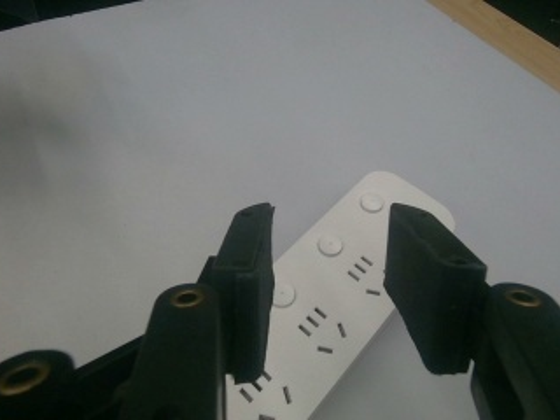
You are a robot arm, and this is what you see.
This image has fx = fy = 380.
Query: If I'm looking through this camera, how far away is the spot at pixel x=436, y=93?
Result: Approximately 356mm.
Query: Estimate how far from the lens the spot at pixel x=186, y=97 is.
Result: 348mm from the camera.
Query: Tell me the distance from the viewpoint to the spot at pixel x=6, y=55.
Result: Somewhere near 378mm.
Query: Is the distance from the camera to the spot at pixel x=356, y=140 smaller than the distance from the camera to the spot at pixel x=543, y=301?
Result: no
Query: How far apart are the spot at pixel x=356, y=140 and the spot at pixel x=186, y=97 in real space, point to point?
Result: They're about 158mm apart.
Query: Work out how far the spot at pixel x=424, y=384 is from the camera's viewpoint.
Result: Approximately 214mm.
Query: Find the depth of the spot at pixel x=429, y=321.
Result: Around 76mm.
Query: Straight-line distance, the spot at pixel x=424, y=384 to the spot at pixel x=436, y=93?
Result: My estimate is 262mm.
